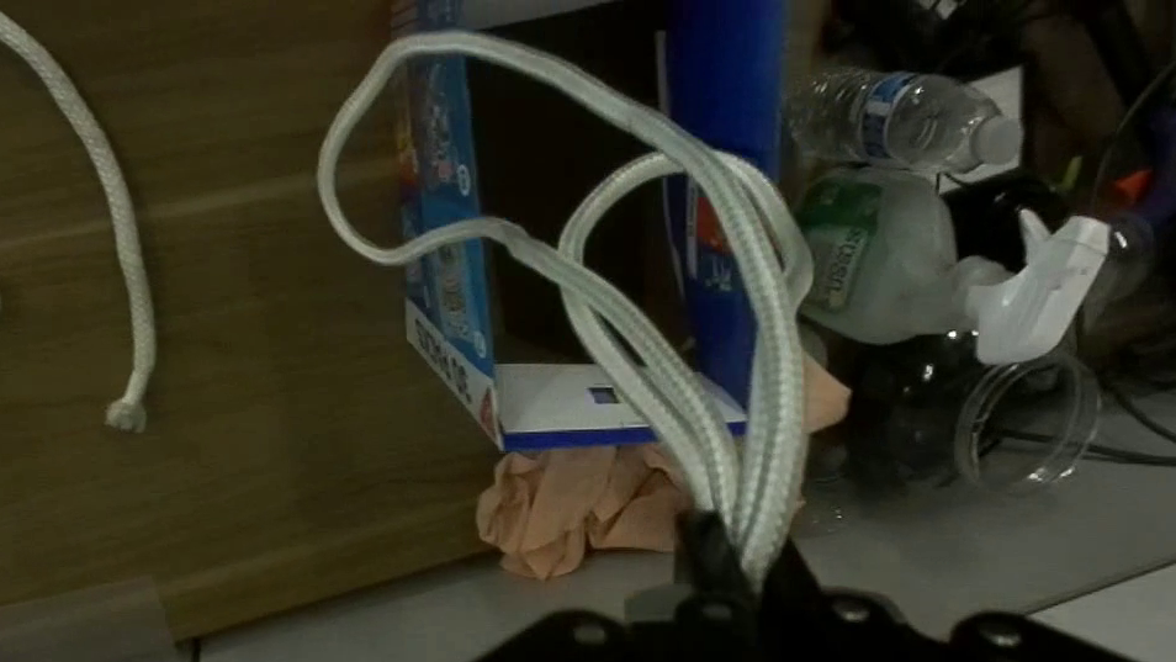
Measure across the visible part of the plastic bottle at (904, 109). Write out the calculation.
Physical size ≈ 5.9 cm
Edges: (900, 167), (908, 73)
Size in pixels = √((908 - 900)² + (167 - 73)²) = 94 px
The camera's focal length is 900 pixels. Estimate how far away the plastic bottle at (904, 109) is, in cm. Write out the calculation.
Depth = focal length · physical size / size in pixels = 900 · 5.9 / 94 = 56.5 cm
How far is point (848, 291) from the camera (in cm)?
65.0
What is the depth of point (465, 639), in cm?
72.0
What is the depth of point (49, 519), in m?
0.646
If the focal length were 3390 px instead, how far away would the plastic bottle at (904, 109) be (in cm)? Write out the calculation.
Depth = focal length · physical size / size in pixels = 3390 · 5.9 / 94 = 212.8 cm
